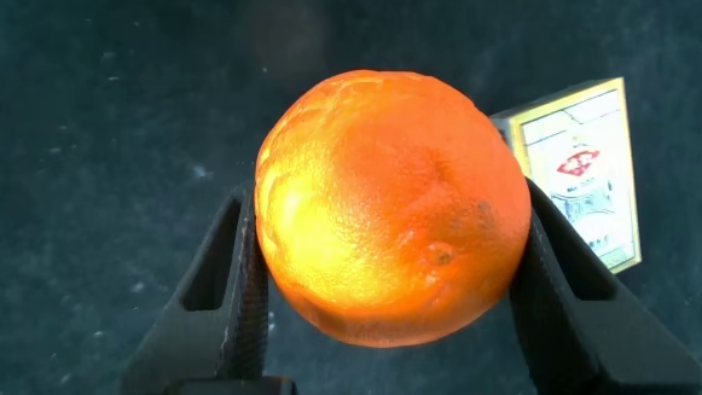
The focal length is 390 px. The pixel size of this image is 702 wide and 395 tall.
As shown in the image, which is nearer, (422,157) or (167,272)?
(422,157)

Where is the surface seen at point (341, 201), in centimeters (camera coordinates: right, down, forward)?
(-0.2, 0.1, 7.8)

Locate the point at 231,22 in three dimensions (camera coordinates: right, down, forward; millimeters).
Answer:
(-44, -65, 143)

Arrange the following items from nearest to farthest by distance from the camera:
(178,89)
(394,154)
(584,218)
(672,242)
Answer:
(394,154) < (178,89) < (584,218) < (672,242)

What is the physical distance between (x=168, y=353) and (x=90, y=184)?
98mm

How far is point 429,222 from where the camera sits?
7.8cm

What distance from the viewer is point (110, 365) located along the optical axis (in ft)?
0.51

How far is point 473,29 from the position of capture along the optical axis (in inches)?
6.67

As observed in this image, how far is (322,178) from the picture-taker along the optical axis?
0.261 feet

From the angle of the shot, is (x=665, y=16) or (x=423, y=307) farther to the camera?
(x=665, y=16)

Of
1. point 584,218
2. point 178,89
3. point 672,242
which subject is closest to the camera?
point 178,89

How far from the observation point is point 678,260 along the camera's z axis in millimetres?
235

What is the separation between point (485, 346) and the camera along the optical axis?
20.7cm

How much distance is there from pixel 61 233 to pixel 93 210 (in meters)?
0.01

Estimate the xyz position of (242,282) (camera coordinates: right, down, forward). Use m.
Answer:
(-0.024, 0.019, 0.087)

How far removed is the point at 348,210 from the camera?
3.08 inches

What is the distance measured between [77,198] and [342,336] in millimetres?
114

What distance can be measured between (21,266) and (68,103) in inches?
2.44

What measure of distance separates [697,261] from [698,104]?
9.7 centimetres

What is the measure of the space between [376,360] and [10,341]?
0.15 m

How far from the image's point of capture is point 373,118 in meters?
0.08

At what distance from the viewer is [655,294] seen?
0.24 metres
